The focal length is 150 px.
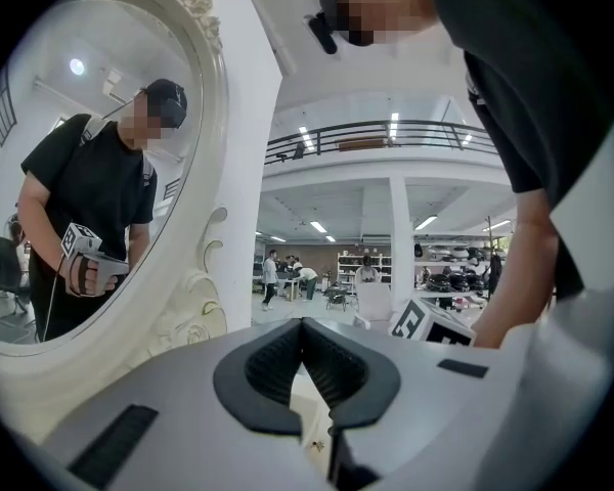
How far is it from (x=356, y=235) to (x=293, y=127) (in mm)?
3747

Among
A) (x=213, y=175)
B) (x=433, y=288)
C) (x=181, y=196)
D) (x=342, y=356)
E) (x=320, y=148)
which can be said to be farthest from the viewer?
(x=320, y=148)

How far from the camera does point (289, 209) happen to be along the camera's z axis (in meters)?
3.595

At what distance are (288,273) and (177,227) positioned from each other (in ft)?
14.720

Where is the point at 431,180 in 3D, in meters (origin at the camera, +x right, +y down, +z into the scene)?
(1.807, -0.948, 1.809)

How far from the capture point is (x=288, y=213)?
3673 mm

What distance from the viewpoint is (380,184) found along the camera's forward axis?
7.020ft

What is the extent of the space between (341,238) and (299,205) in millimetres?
2279

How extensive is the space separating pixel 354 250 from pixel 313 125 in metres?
3.696

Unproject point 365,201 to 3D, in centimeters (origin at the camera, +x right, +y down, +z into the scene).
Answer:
(114.9, -87.1, 285.7)

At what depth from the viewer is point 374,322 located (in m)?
1.549

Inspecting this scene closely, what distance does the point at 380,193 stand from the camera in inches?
97.68

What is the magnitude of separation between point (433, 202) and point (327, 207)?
2.328 meters

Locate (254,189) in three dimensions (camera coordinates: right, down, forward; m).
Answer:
(-0.155, -0.166, 0.428)

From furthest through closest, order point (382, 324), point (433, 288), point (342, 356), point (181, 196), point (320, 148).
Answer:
point (320, 148) > point (433, 288) > point (382, 324) > point (181, 196) > point (342, 356)

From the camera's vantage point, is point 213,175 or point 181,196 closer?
point 181,196

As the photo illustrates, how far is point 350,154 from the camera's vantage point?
2069 mm

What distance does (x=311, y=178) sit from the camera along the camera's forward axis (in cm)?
229.8

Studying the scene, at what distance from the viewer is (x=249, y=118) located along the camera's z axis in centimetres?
36.0

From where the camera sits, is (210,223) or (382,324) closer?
(210,223)

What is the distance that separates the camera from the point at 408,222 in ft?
5.832

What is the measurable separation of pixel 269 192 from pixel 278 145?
1.172m
